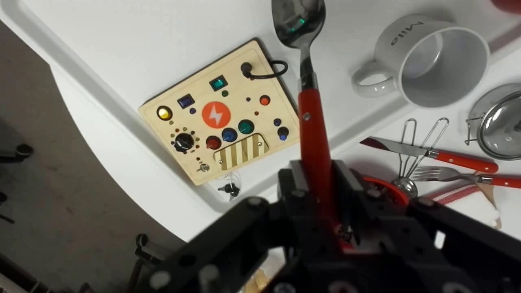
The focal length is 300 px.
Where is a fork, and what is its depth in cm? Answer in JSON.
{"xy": [444, 174], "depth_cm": 44.9}
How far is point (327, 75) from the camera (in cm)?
40.2
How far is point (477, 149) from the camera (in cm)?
42.8
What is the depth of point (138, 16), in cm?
38.9
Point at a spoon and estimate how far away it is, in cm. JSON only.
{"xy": [303, 33], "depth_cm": 22.9}
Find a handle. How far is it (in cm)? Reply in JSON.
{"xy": [473, 163], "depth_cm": 42.3}
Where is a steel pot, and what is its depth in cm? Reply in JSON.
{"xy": [494, 115], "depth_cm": 36.7}
